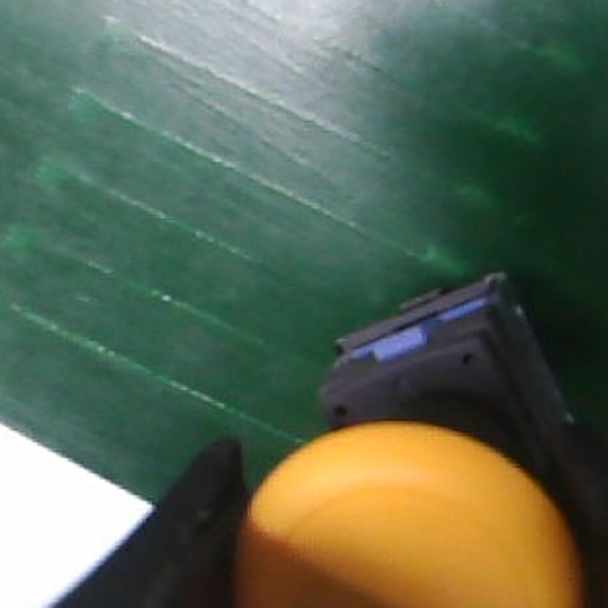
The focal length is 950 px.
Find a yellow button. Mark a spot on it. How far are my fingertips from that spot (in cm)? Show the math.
Where the fingertips would meet: pixel (407, 509), depth ≈ 11.7 cm
Yellow button: pixel (410, 571), depth ≈ 9.5 cm
Ahead = object depth − fingertip depth = 9.5 − 11.7 = -2.2 cm
Right of the fingertips ≈ 0.0 cm
Down from the fingertips ≈ 0.0 cm
Total distance = √(ahead² + right² + down²) = √((-2.2)² + 0.0² + 0.0²) = 2.2 cm
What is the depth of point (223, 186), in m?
0.184
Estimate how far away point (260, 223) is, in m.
0.185
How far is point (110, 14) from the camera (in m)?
0.178
